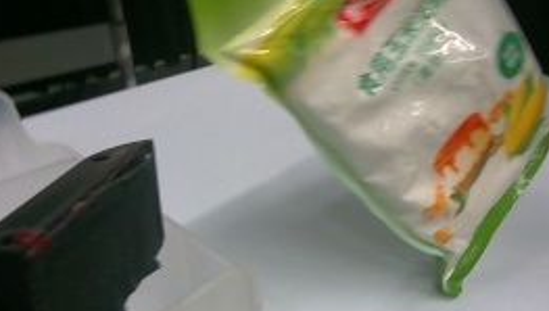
Question: The spot at (341, 224) — depth? Give it in mm.
Answer: The spot at (341, 224) sits about 326 millimeters away.

Question: Where along the depth axis is the pouch near (418, 84), counting from the camera? Give it in mm.
Answer: I'd say 213 millimeters.

Question: Depth reading at the spot at (466, 157)? Give it in mm.
Answer: Approximately 228 millimeters.

Question: Is the spot at (32, 53) nearer to the point the photo was taken from than the spot at (529, 207)? Yes or no?
Answer: no

Question: What's the camera's distance to the spot at (349, 140)? Give it in mm.
Answer: 204 millimeters.

Question: Report the depth value at the spot at (55, 24). Give it in mm.
Answer: The spot at (55, 24) sits about 1990 millimeters away.

Question: Depth to the spot at (155, 19), please. Give it in mm.
Answer: Somewhere near 2418 millimeters.

